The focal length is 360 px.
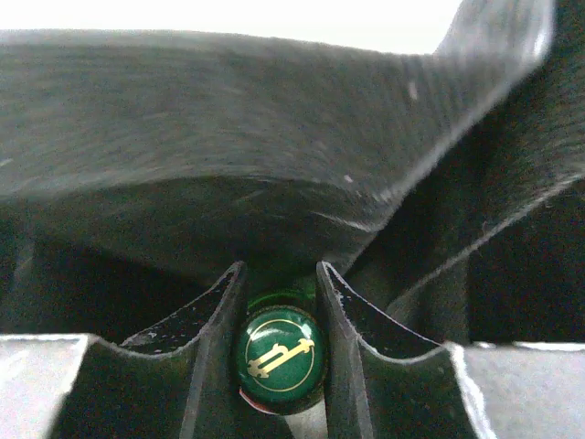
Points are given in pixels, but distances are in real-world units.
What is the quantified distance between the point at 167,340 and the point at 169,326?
0.40 inches

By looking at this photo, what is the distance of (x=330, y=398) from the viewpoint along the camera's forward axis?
0.112 metres

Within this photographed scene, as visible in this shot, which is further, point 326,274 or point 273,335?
point 326,274

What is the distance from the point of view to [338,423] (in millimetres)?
96

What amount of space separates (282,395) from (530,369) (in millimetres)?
82

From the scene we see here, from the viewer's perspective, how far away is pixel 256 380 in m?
0.103

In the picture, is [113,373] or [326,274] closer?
[113,373]

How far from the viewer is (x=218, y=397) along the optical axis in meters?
0.086

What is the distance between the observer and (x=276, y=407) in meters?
0.105

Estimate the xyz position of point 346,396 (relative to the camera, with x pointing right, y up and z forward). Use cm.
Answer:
(1.3, -4.1, 8.4)

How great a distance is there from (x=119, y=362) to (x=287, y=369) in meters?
0.071

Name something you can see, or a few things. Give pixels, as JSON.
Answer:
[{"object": "canvas bag", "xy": [228, 119]}]

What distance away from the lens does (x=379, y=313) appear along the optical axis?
0.094 meters

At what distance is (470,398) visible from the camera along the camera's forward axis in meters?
0.036

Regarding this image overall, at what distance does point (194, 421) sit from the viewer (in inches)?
2.53

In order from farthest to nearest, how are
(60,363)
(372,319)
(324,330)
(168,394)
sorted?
1. (324,330)
2. (372,319)
3. (168,394)
4. (60,363)

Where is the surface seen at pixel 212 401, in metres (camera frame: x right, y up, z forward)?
(-0.017, -0.039, 0.078)
